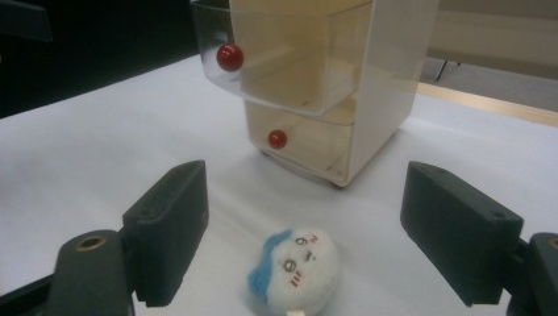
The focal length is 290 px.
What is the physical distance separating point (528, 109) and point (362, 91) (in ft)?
1.281

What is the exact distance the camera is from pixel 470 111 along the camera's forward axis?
38.9 centimetres

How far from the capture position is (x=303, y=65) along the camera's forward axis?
0.167 metres

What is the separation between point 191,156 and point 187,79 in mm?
249

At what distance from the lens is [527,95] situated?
1.827 metres

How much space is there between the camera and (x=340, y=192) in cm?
27.7

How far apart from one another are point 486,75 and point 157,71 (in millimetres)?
2384

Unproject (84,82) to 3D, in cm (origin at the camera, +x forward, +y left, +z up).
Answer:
(70.6, 48.2, 18.8)

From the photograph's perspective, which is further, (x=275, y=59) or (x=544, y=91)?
(x=544, y=91)

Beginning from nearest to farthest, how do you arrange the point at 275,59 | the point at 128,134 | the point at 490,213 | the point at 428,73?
the point at 490,213, the point at 275,59, the point at 128,134, the point at 428,73

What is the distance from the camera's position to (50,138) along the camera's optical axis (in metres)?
0.379

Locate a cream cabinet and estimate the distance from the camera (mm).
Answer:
(387, 73), 234 mm

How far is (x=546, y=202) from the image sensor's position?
257 mm

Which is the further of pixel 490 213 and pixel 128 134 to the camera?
pixel 128 134

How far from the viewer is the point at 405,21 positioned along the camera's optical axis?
0.732 feet

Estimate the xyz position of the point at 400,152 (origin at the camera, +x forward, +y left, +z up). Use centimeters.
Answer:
(32.4, -13.8, 0.6)

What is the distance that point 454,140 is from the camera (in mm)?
338

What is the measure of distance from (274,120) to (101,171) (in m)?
0.207
